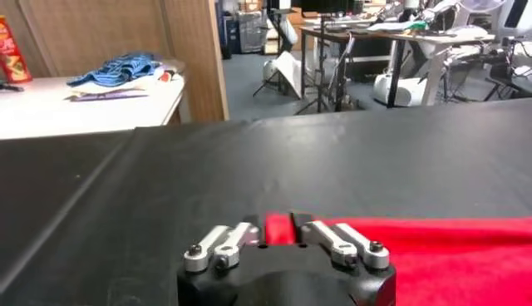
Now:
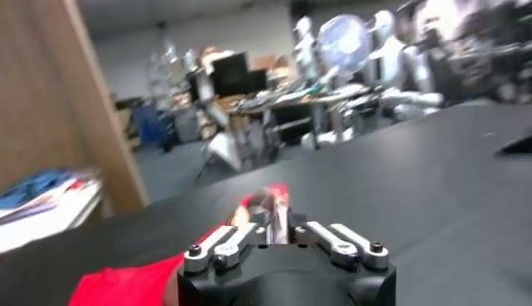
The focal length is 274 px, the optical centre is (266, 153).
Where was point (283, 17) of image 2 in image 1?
out of view
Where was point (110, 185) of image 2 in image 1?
[190, 85]
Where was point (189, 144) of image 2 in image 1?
[249, 55]
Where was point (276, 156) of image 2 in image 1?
[342, 90]
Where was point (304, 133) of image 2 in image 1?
[379, 73]
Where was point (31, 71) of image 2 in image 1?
out of view
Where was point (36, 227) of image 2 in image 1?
[135, 113]
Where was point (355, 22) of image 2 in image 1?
out of view
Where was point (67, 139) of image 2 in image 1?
[153, 24]
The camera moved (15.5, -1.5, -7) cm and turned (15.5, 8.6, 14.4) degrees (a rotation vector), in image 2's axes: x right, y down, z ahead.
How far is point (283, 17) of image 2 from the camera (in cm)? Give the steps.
In image 1: out of view, so can't triangulate
Estimated depth: about 627.5 cm
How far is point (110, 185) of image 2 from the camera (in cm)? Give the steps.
In image 1: (190, 85)
Lens distortion: small
Corrected for the turn = (190, 85) rotated by (-15.5, -8.6, -14.4) degrees = (140, 185)
Shift in x = 140 - 110 = 30 px
Pixels from centre = 140 - 266 = -126 px
Depth = (focal length * move right - pixels from centre * move ahead) / shift = (274 * 15.5 - (-126) * (-7)) / 30 = (4247 - 882) / 30 = 3365 / 30 = 112.2 cm
